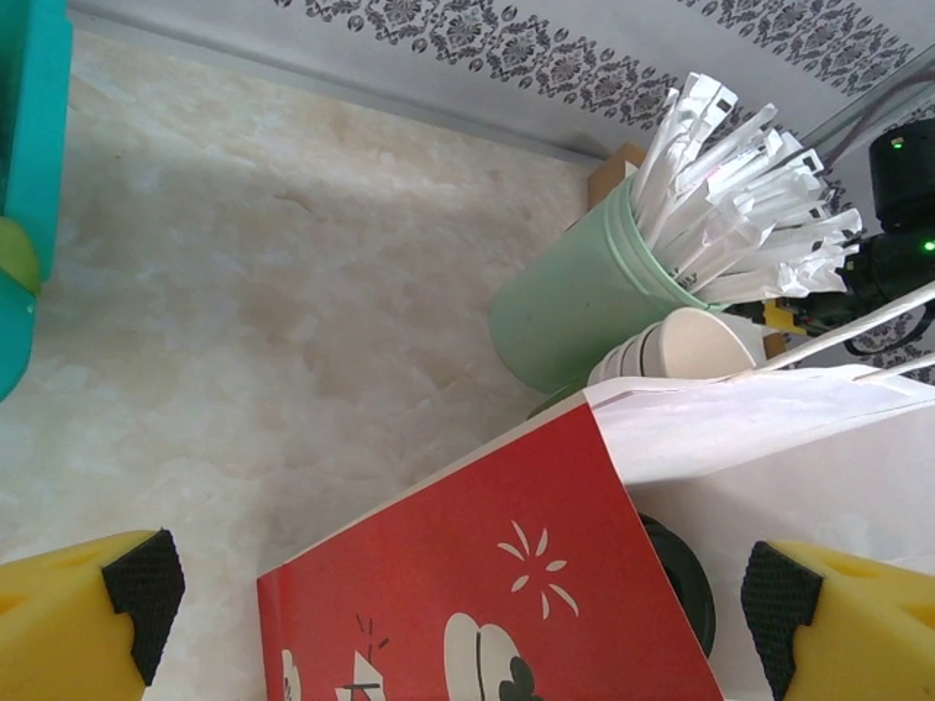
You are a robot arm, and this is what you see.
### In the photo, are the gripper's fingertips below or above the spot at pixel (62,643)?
above

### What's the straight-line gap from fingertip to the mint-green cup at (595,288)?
12.1 inches

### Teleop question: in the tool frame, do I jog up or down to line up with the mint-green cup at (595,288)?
down

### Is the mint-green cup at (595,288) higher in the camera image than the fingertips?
yes

